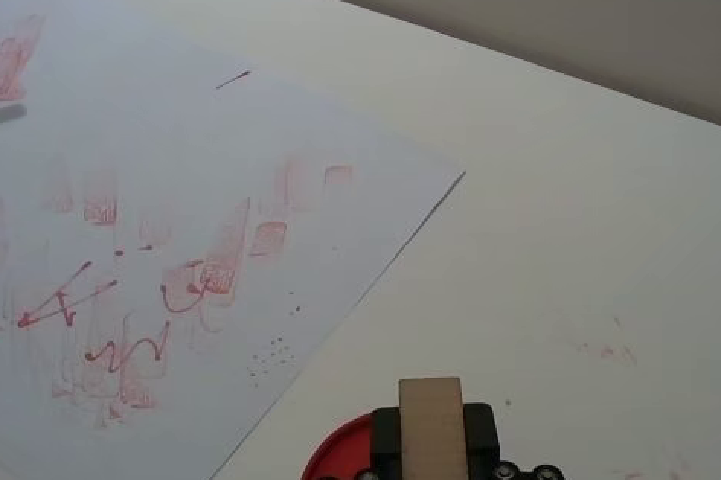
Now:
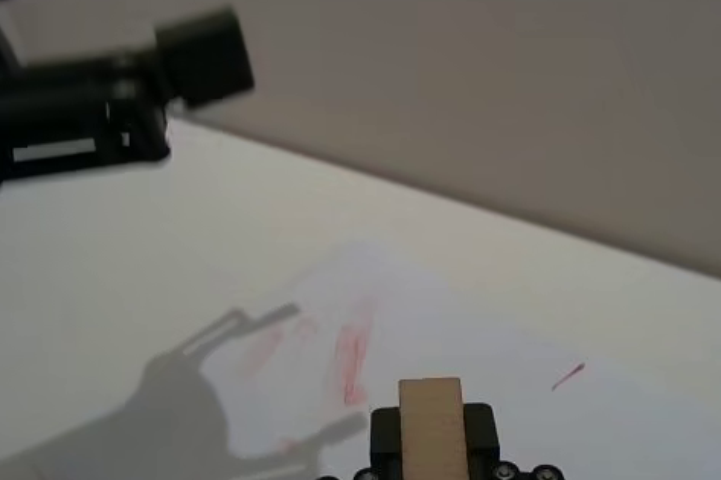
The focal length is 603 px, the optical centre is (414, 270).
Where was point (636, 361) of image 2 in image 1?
[308, 76]
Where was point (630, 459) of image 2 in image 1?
[281, 142]
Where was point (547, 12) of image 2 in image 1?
out of view
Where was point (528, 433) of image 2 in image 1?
[192, 124]
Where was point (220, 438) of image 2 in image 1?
out of view
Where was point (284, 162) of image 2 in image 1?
out of view
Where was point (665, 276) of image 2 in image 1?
[354, 15]
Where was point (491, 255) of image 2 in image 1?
out of view
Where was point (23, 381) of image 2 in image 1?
out of view
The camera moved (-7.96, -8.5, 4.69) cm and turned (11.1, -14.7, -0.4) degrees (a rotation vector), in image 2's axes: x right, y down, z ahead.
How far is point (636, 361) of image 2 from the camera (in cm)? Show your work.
Match in image 1: (308, 76)
Lens distortion: small
Without the rotation = (308, 76) rotated by (-11.1, 14.7, 0.4) degrees = (466, 201)
Shift in x = 466 - 636 = -170 px
Pixels from centre = 466 - 414 = 52 px
Depth = (focal length * move right - pixels from centre * move ahead) / shift = (603 * (-7.96) - 52 * 4.69) / (-170) = (-4799.88 - 243.88) / (-170) = -5043.76 / (-170) = 29.7 cm
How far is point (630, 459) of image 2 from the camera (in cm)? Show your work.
Match in image 1: (281, 142)
Lens distortion: small
Without the rotation = (281, 142) rotated by (-11.1, 14.7, 0.4) degrees = (440, 262)
Shift in y = 262 - 459 = -197 px
Pixels from centre = 262 - 270 = -8 px
Depth = (focal length * move down - pixels from centre * move ahead) / shift = (603 * (-8.5) - (-8) * 4.69) / (-197) = (-5125.5 - (-37.52)) / (-197) = -5087.98 / (-197) = 25.8 cm
